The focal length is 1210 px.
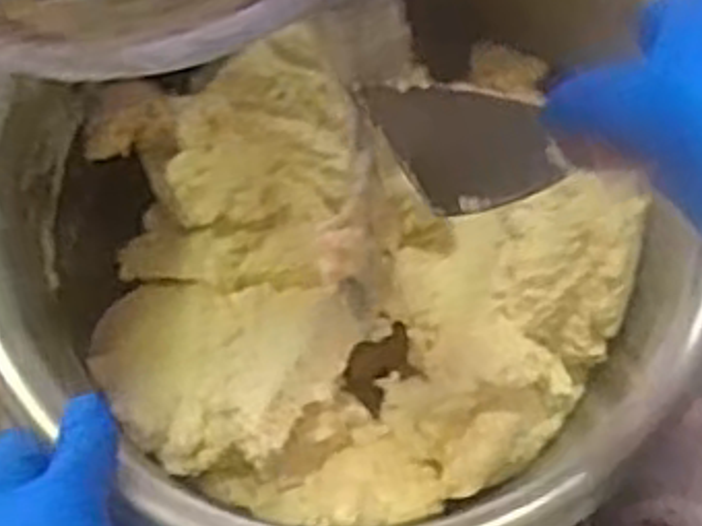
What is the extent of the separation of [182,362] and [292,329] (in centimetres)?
7.0

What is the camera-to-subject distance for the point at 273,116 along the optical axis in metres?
0.67

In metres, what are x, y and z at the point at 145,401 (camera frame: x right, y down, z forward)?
(-0.107, 0.072, 0.638)

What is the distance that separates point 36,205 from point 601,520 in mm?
385

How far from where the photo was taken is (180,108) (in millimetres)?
662

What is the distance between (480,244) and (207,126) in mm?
167

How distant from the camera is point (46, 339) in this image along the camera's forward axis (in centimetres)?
60.6

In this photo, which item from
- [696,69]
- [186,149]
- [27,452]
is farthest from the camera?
[186,149]

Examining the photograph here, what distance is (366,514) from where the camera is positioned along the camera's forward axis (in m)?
0.61

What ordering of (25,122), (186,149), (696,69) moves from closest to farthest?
(696,69)
(25,122)
(186,149)

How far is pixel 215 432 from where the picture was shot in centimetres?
63.3

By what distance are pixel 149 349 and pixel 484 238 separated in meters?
0.20

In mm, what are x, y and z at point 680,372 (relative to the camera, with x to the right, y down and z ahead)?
(140, 47, 510)

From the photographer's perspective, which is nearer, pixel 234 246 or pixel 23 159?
pixel 23 159

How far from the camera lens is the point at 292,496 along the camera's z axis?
2.137ft

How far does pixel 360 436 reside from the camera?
2.100 ft

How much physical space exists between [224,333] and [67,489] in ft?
0.60

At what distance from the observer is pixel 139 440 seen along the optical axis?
0.62 meters

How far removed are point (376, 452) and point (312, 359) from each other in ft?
0.20

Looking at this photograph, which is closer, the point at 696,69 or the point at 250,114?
the point at 696,69

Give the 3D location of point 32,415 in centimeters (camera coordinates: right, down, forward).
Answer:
(-13.1, 6.3, 50.7)

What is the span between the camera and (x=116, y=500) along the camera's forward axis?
1.585 feet

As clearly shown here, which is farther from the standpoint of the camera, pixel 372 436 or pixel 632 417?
pixel 372 436
